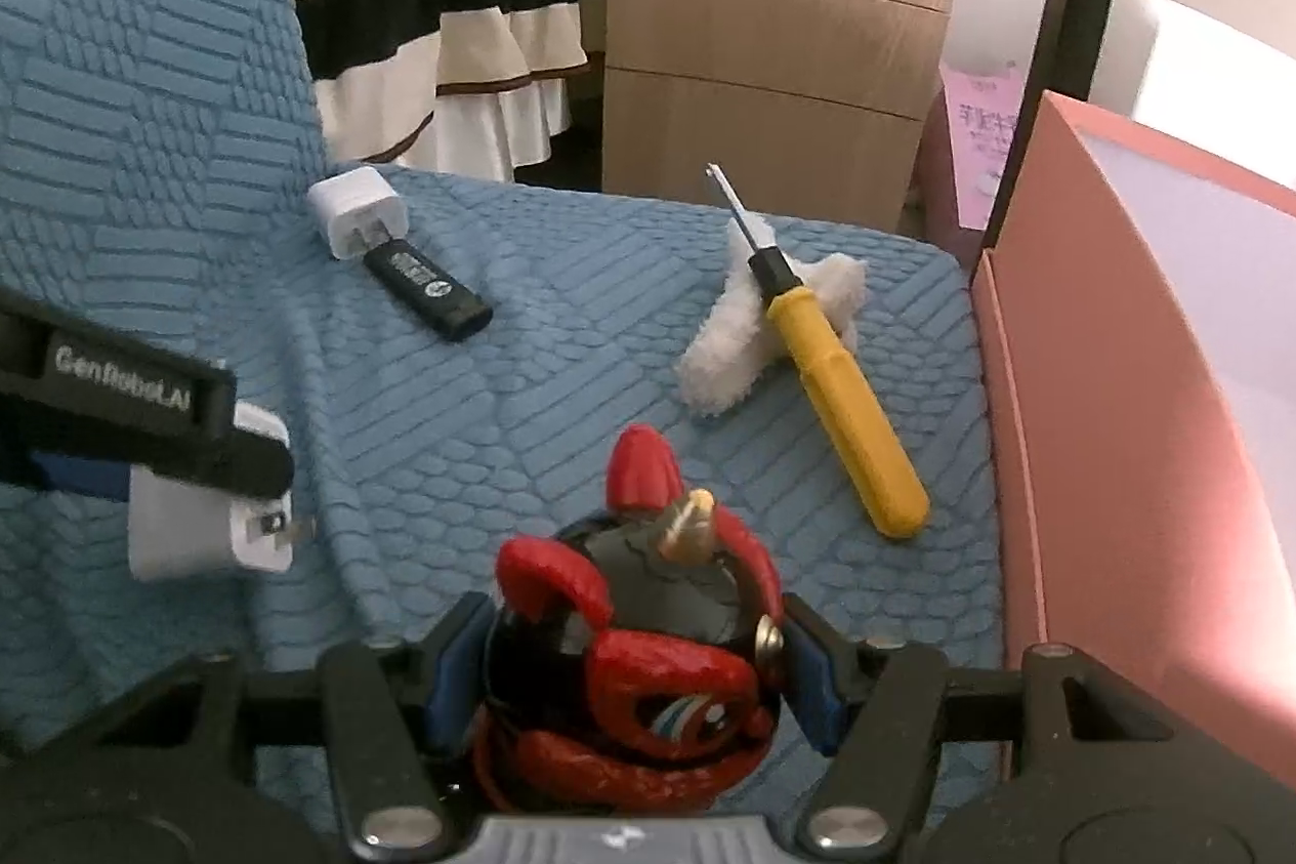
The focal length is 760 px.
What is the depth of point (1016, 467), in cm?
24.3
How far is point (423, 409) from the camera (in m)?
0.29
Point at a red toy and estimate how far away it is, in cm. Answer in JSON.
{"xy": [634, 646], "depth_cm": 10.2}
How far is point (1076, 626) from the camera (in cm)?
17.0
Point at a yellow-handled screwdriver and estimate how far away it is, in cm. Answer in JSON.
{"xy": [856, 424], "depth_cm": 24.8}
